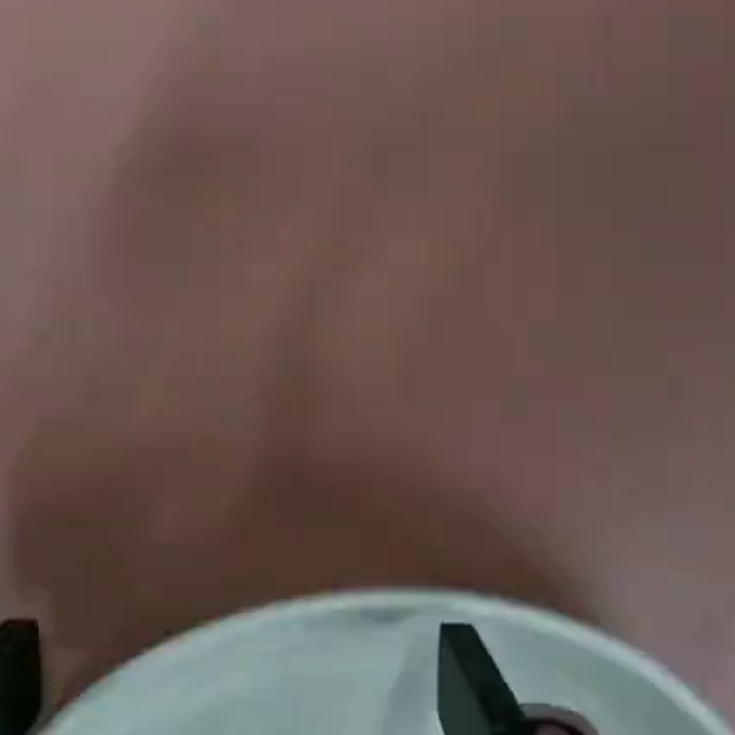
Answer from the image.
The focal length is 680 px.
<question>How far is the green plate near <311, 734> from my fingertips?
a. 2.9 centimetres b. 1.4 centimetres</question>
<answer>a</answer>
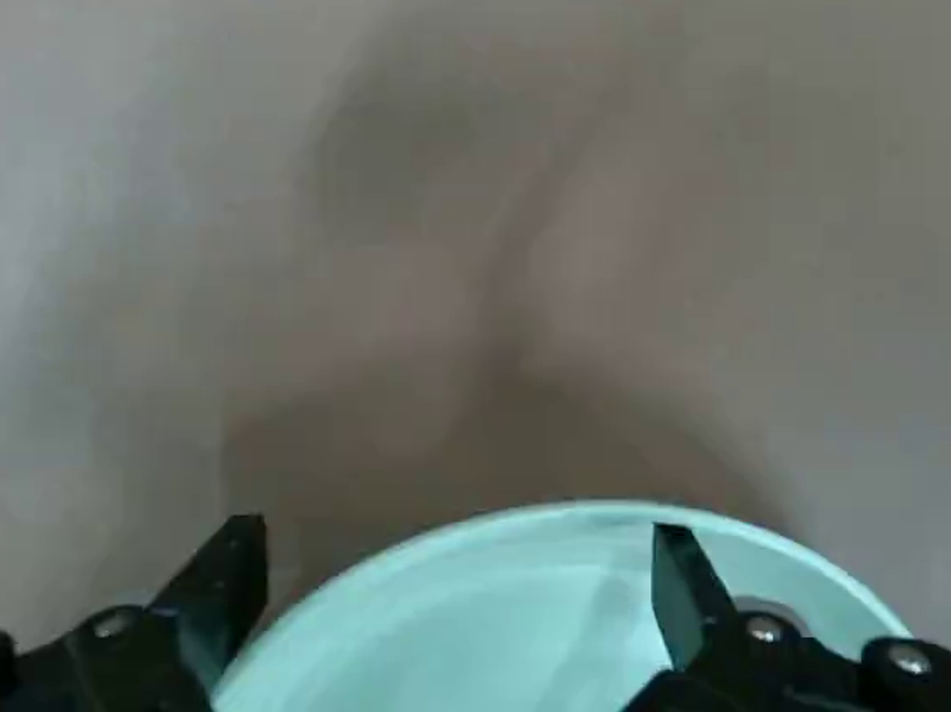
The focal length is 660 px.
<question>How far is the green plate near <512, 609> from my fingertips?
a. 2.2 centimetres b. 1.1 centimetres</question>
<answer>a</answer>
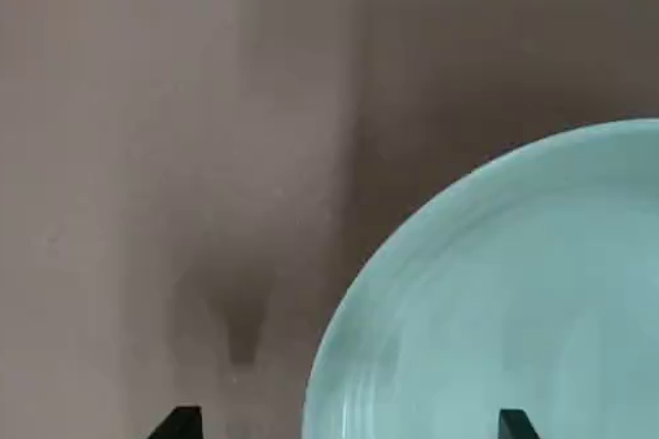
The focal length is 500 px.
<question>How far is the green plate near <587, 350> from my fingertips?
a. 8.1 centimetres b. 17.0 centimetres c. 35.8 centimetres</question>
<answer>a</answer>
